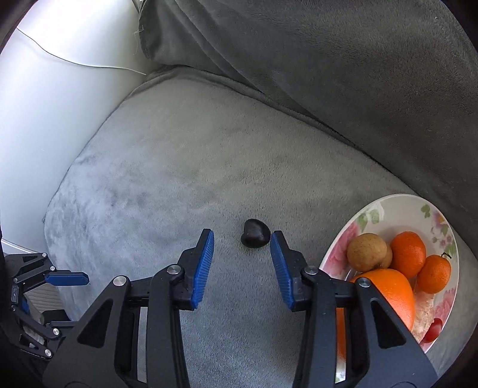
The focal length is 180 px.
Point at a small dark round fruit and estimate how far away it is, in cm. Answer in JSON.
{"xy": [256, 236], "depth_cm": 14.1}
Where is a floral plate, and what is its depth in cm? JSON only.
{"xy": [389, 216], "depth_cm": 11.8}
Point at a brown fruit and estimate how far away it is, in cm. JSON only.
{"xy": [367, 249], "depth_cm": 9.4}
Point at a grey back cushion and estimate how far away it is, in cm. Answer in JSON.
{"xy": [337, 76], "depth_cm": 11.5}
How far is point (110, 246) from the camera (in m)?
0.17
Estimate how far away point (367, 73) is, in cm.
9.0
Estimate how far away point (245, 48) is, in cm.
15.9
